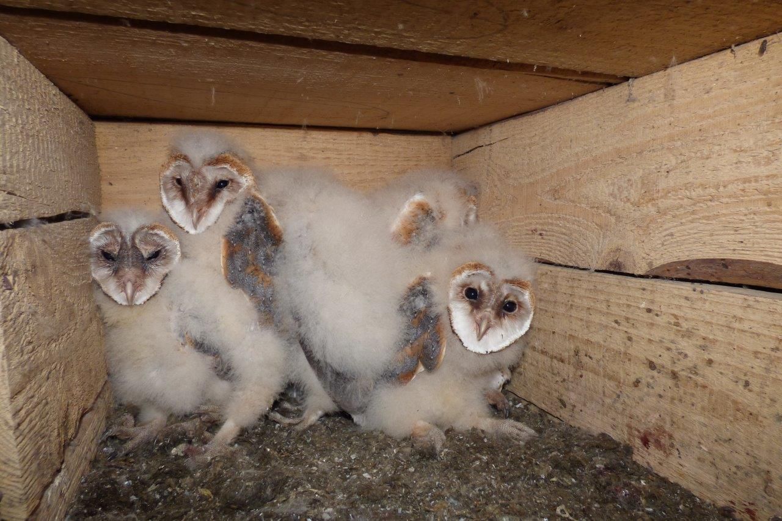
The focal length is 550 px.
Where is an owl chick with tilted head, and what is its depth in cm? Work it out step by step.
Position in the image: (226, 273)
Edge pixels: (203, 132), (249, 423)
Span in the image = √((249 − 203)² + (423 − 132)²) = 295 px
Real span ≈ 28.0 cm
Depth = focal length × real span ÷ span in the image = 550 × 28.0 ÷ 295 = 52.2 cm
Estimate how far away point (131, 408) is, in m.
0.558
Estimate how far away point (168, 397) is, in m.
0.539
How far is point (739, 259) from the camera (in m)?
0.393
